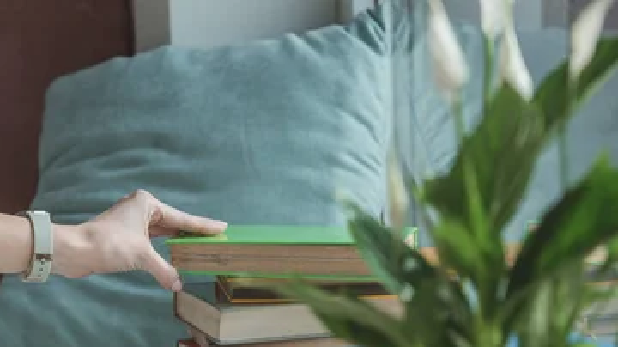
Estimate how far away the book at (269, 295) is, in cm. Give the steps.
Edges: (216, 289), (387, 290)
Physical span ≈ 14.7 cm
Apparent span = sqrt((387 - 216)^2 + (290 - 289)^2) = 171 px
Focal length ≈ 2480 px
Depth = focal length * physical span / apparent span = 2480 * 14.7 / 171 = 213.2 cm
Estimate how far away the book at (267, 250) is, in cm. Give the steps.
Edges: (167, 250), (360, 253)
Physical span ≈ 16.6 cm
Apparent span = sqrt((360 - 167)^2 + (253 - 250)^2) = 193 px
Depth = focal length * physical span / apparent span = 2480 * 16.6 / 193 = 213.3 cm
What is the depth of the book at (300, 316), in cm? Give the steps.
Edges: (174, 308), (401, 315)
Physical span ≈ 19.6 cm
Apparent span = sqrt((401 - 174)^2 + (315 - 308)^2) = 227 px
Depth = focal length * physical span / apparent span = 2480 * 19.6 / 227 = 214.1 cm
